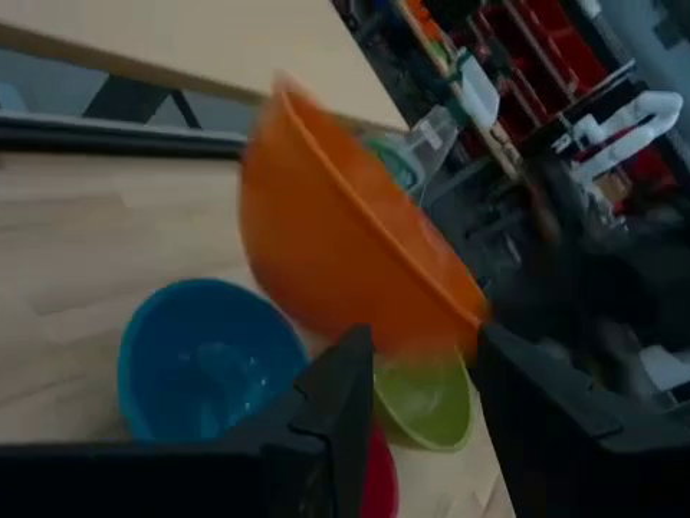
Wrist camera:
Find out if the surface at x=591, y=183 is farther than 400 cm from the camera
Nope.
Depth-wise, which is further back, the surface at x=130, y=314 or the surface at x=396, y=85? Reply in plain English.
From the camera's viewpoint, the farther of the surface at x=130, y=314 and the surface at x=396, y=85 is the surface at x=396, y=85.
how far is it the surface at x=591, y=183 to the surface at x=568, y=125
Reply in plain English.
The surface at x=591, y=183 and the surface at x=568, y=125 are 110.4 cm apart.
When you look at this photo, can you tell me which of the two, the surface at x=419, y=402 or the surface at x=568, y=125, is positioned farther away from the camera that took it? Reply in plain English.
In terms of distance to the camera, between the surface at x=419, y=402 and the surface at x=568, y=125 the larger belongs to the surface at x=568, y=125.
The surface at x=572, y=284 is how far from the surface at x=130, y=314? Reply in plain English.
The distance of the surface at x=130, y=314 from the surface at x=572, y=284 is about 32.6 cm.
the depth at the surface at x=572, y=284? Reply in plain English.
The camera depth at the surface at x=572, y=284 is 30.0 cm.
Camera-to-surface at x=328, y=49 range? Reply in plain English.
The camera depth at the surface at x=328, y=49 is 90.4 cm.
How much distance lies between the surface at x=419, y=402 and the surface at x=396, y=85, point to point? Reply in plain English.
The vector from the surface at x=419, y=402 to the surface at x=396, y=85 has a length of 310.6 cm.
